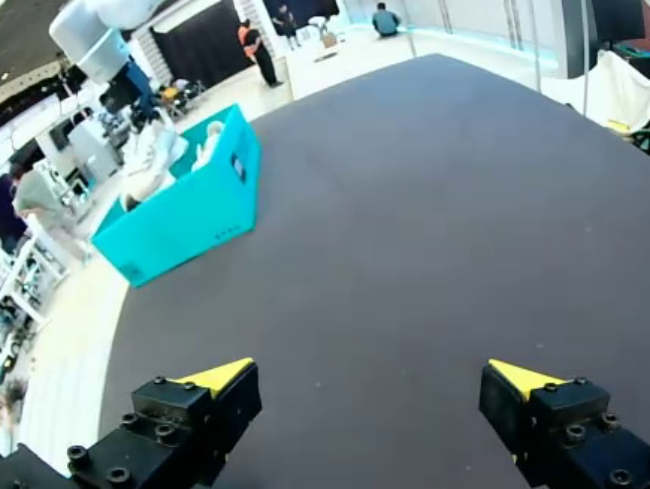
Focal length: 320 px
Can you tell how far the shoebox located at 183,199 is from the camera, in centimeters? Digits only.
45.8

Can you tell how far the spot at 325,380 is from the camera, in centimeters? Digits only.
28.9

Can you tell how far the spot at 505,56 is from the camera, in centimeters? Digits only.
281.5

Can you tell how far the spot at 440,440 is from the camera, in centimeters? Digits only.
20.8

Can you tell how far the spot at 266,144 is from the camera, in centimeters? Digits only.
78.2

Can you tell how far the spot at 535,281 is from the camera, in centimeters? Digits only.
26.3

